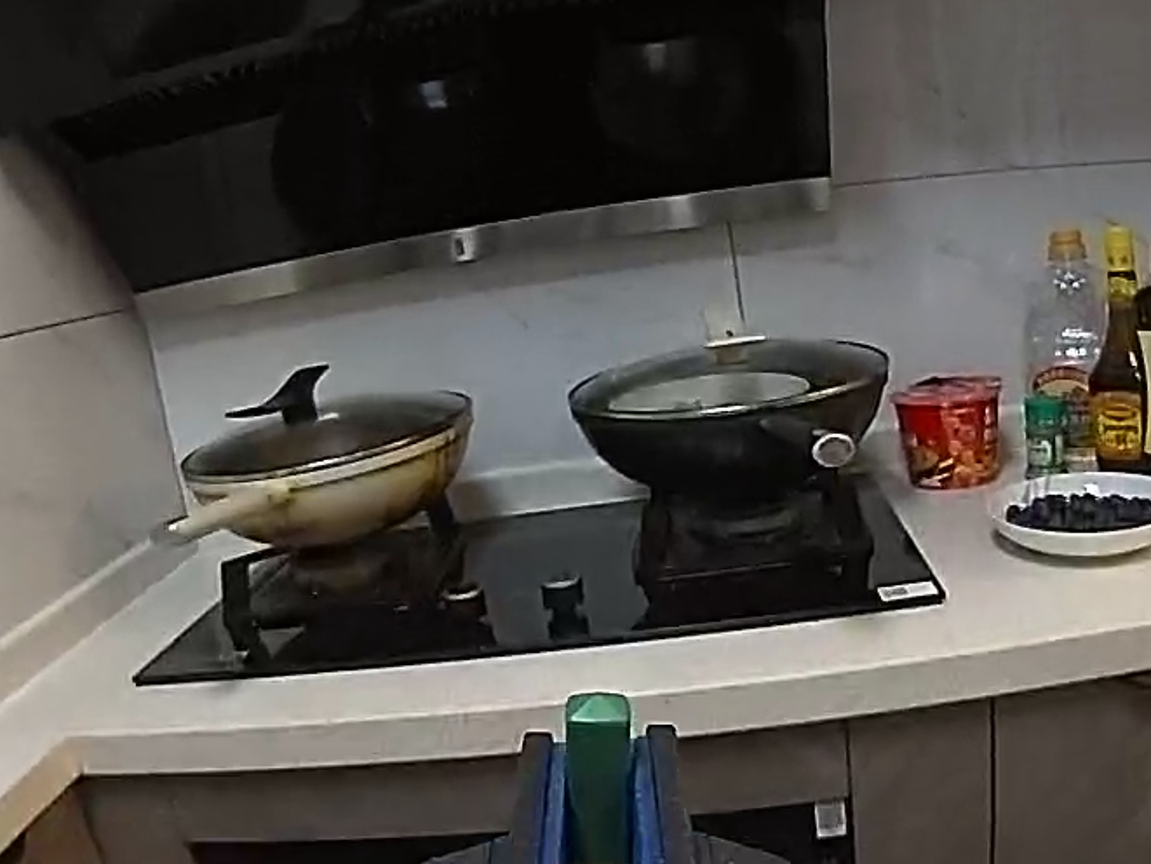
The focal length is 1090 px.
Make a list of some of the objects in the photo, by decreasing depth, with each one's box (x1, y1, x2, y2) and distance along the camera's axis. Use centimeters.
- black gas stove: [136, 474, 944, 685]; 112.2 cm
- dark sauce bottle: [1090, 223, 1148, 472]; 110.6 cm
- stainless steel pot: [162, 364, 472, 549]; 100.9 cm
- black wok: [569, 336, 890, 505]; 94.0 cm

